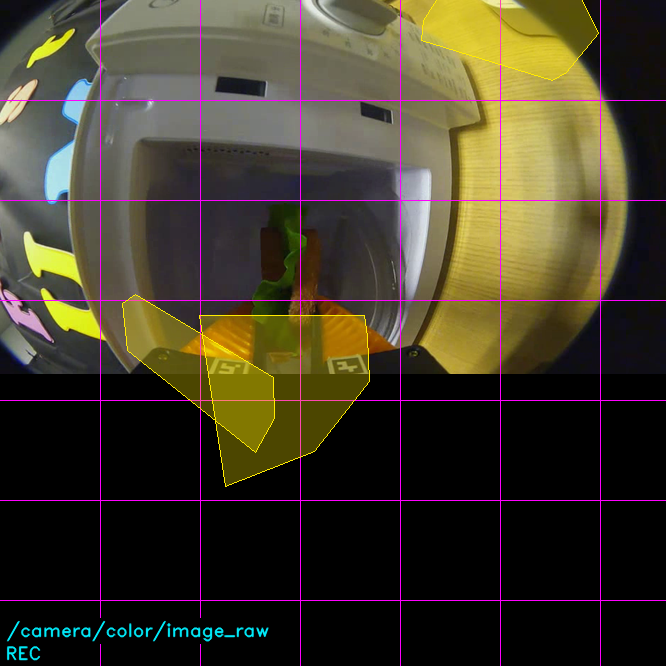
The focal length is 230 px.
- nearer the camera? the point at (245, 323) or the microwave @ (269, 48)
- The microwave @ (269, 48)
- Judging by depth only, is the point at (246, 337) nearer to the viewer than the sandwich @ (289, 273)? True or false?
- True
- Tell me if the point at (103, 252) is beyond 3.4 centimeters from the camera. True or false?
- True
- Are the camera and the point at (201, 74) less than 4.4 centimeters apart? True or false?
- False
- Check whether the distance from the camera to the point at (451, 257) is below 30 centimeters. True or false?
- True
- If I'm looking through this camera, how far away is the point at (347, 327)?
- Approximately 9.2 centimeters
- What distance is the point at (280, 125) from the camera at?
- Approximately 8.7 centimeters
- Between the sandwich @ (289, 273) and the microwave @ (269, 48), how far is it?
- Approximately 11.4 centimeters
